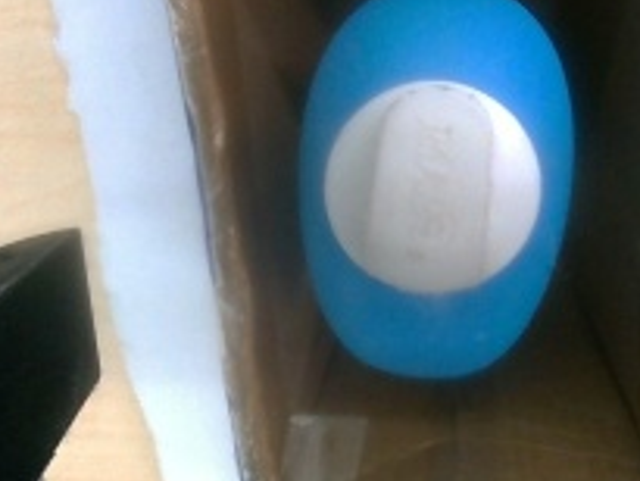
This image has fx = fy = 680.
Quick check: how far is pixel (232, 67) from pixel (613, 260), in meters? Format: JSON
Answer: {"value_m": 0.113}
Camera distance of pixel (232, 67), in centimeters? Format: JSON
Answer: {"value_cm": 15.2}
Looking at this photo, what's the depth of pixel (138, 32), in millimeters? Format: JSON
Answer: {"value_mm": 306}
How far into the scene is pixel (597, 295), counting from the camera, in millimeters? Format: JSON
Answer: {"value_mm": 202}
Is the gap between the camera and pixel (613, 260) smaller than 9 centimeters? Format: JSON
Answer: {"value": false}
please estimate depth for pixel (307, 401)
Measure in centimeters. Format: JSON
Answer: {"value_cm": 19.1}
